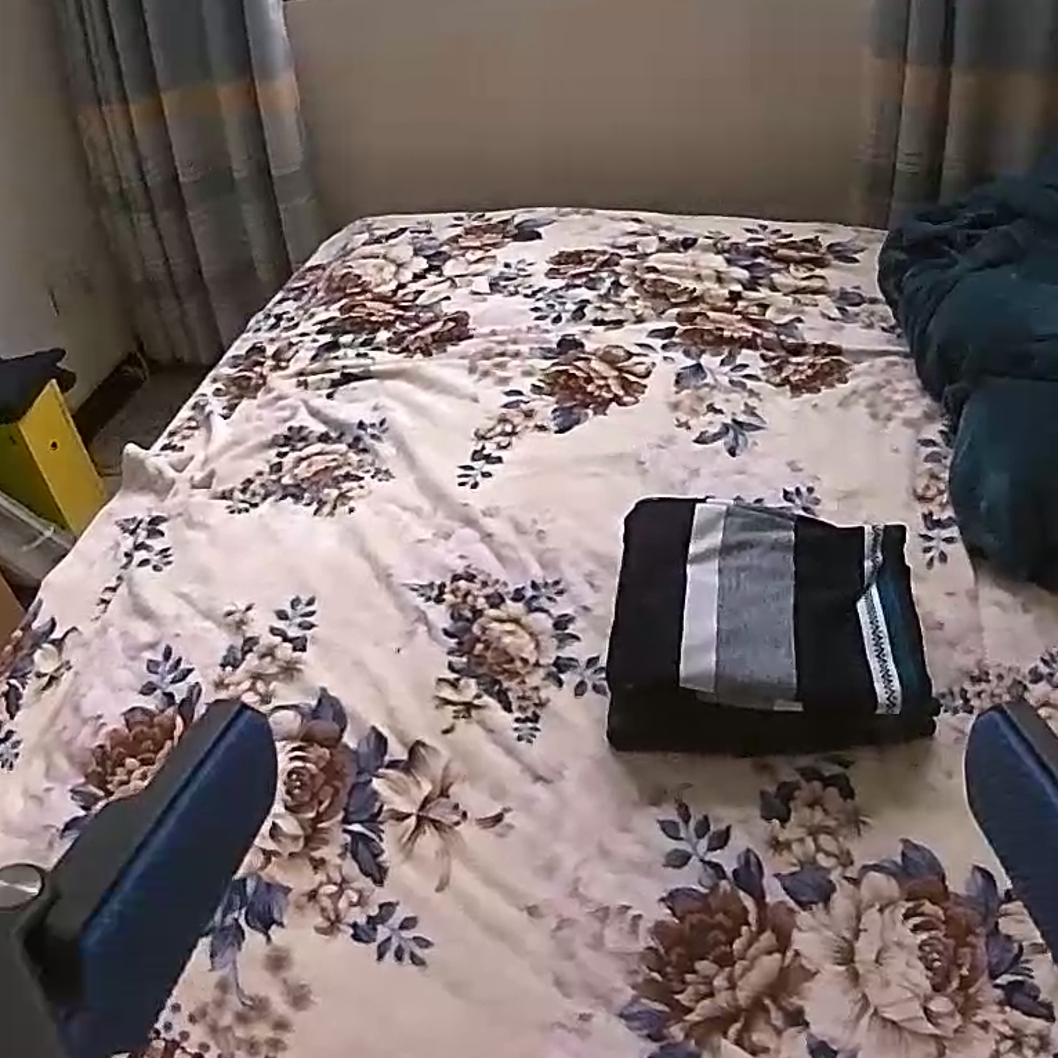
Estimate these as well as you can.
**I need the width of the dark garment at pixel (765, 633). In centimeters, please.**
29.1

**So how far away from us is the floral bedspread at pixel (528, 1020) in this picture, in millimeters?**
546

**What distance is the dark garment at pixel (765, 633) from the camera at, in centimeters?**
75.6

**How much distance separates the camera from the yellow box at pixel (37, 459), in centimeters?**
149.3

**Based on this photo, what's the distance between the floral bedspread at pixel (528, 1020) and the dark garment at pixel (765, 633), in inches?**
15.8

